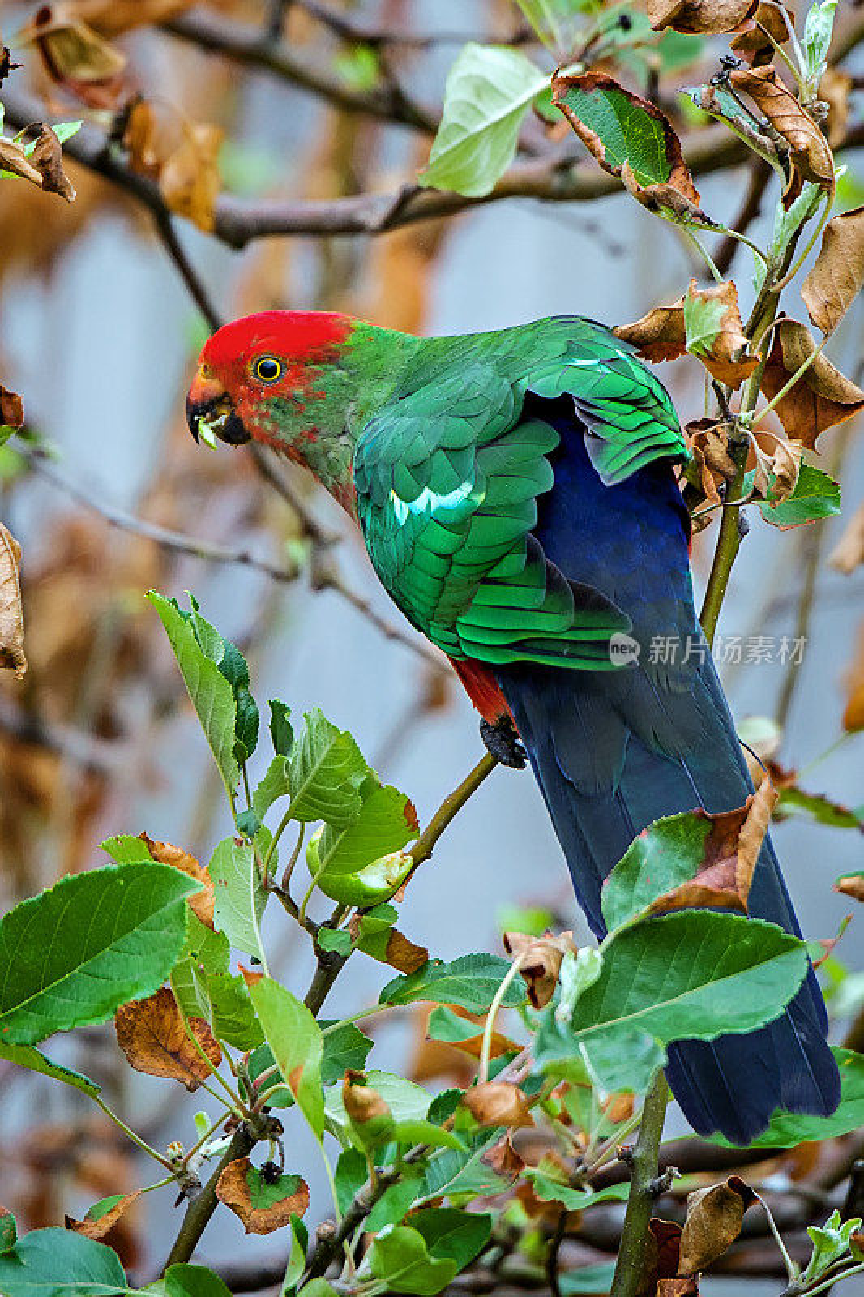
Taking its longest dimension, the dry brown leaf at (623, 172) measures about 69 millimeters.
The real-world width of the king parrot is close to 118 millimeters.
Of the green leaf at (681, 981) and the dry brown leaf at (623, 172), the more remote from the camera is the dry brown leaf.
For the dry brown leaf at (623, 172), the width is 28 millimeters.
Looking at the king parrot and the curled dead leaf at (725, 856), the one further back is the king parrot.
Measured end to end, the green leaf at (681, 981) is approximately 81 millimeters.
